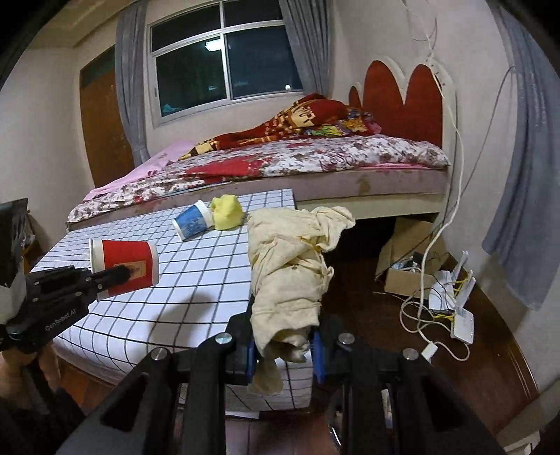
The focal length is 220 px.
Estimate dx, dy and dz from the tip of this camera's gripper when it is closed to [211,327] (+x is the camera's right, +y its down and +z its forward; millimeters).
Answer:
(-88, 69, 112)

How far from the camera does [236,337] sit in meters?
0.080

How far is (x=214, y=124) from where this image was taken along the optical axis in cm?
184.7

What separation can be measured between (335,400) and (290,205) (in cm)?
44.8

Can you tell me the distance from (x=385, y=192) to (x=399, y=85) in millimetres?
748

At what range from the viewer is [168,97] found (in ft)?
5.512

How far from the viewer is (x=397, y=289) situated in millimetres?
744

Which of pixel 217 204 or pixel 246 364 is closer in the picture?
pixel 246 364

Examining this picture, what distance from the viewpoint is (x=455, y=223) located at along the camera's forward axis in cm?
74.1

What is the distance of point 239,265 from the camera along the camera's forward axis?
1.141 feet

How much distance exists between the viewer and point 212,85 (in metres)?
1.678

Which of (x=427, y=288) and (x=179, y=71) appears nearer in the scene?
(x=427, y=288)

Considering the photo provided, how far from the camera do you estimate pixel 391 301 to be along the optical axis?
29.61 inches

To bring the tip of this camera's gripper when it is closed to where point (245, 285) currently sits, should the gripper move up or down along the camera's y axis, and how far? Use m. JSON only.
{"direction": "down", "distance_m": 0.027}

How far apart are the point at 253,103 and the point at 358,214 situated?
1695 mm

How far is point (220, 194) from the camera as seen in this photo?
71.5cm

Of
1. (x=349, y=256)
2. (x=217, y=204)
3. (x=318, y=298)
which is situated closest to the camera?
(x=318, y=298)

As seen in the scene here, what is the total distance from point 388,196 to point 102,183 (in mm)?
2950

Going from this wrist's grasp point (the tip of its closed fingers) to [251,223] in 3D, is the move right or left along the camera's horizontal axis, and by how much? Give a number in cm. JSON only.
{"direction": "left", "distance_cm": 2.0}

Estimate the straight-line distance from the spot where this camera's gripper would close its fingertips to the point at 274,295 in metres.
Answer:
0.039

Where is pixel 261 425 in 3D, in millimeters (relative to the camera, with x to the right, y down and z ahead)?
(-55, 500, 425)

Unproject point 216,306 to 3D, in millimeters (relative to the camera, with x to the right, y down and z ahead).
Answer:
(-87, 88, 271)

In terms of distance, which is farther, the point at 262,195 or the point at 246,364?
the point at 262,195

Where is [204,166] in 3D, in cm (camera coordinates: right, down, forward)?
(-29.5, -28.4, 75.0)

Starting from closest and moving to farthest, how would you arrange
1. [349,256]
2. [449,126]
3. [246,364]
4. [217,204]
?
1. [246,364]
2. [217,204]
3. [449,126]
4. [349,256]

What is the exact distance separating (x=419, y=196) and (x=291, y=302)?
0.902 meters

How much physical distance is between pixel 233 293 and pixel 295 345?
8.82 inches
